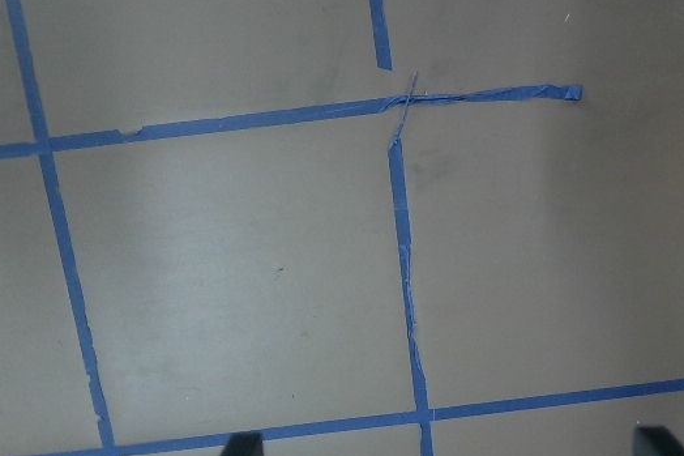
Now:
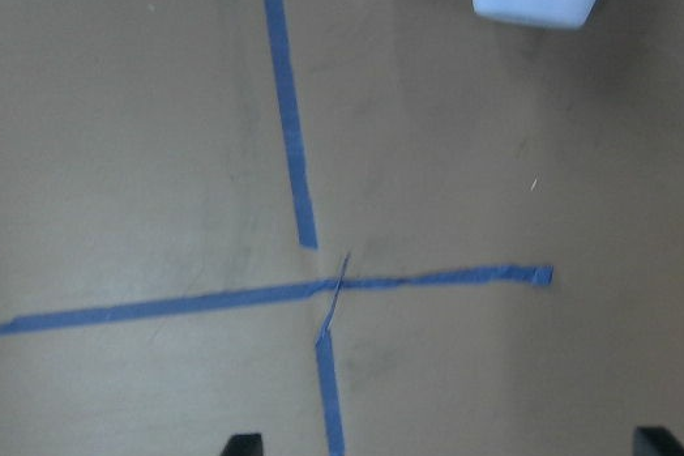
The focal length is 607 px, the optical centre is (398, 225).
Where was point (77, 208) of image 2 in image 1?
[198, 33]
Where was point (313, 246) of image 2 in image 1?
[389, 68]
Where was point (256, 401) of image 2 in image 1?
[338, 202]
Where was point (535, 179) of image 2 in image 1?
[568, 12]
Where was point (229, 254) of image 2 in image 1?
[320, 73]
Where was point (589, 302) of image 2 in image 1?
[611, 117]
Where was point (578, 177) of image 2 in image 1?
[603, 10]
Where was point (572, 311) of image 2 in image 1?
[597, 125]
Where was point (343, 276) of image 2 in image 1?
[412, 93]
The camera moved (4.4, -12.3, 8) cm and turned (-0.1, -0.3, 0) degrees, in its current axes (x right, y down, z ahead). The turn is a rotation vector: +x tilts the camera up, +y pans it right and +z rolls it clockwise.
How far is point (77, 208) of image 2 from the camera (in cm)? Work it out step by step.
Same point in image 1: (198, 33)
Lens distortion: small
Corrected for the turn = (198, 33) rotated by (0.1, 0.3, 0) degrees = (201, 32)
Disparity in y = 32 - 208 = -176 px
Pixels from centre = 32 - 225 = -193 px
Depth = (focal length * move down - pixels from centre * move ahead) / disparity = (607 * (-12.3) - (-193) * 8) / (-176) = (-7466.1 - (-1544)) / (-176) = -5922.1 / (-176) = 33.6 cm
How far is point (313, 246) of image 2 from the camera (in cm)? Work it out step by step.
Same point in image 1: (389, 68)
Lens distortion: small
Corrected for the turn = (389, 68) rotated by (0.1, 0.3, 0) degrees = (392, 67)
Disparity in y = 67 - 246 = -179 px
Pixels from centre = 67 - 225 = -158 px
Depth = (focal length * move down - pixels from centre * move ahead) / disparity = (607 * (-12.3) - (-158) * 8) / (-179) = (-7466.1 - (-1264)) / (-179) = -6202.1 / (-179) = 34.6 cm
